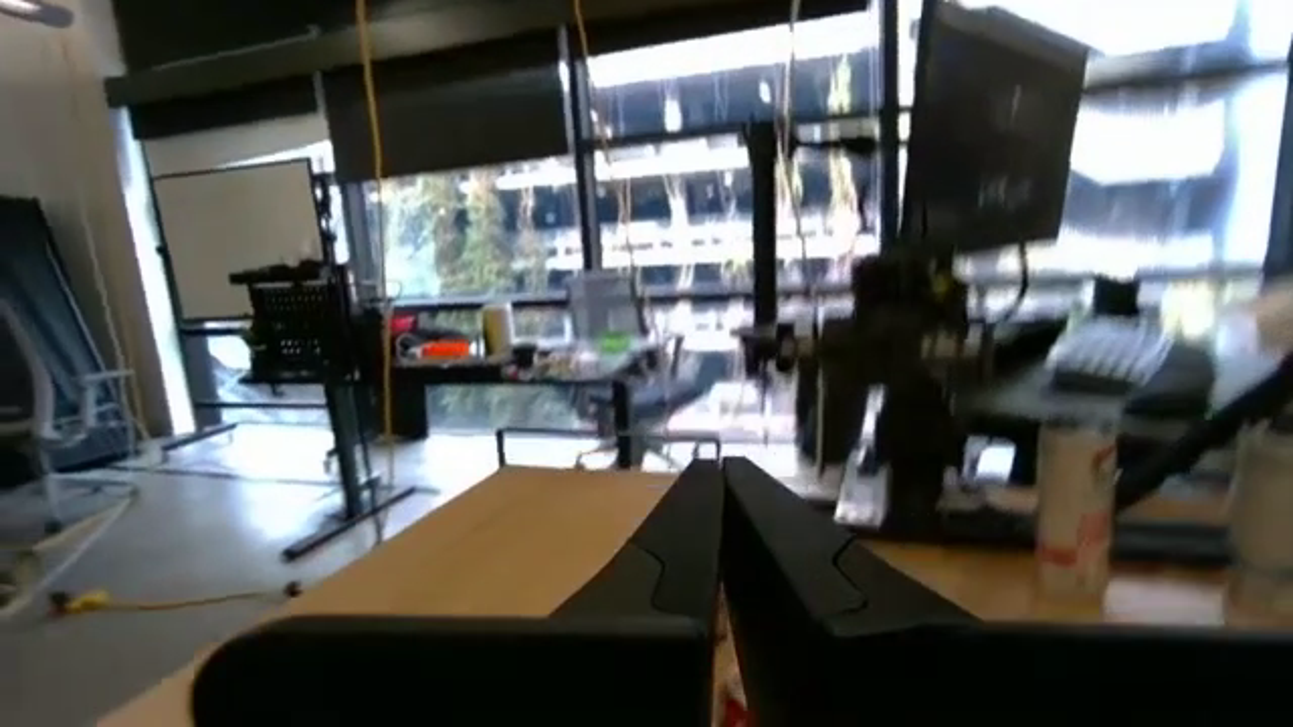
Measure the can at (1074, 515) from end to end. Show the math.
Real size ≈ 15.4 cm
Edges: (1070, 592), (1079, 421)
Size in the image = √((1079 - 1070)² + (592 - 421)²) = 171 px
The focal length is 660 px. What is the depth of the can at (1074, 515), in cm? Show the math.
Distance from the camera = focal length × real size / size in the image = 660 × 15.4 / 171 = 59.4 cm
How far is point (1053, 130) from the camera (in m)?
1.21
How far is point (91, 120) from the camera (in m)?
3.64
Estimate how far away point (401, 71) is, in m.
3.38
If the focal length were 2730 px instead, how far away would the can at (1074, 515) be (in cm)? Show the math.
Distance from the camera = focal length × real size / size in the image = 2730 × 15.4 / 171 = 245.9 cm
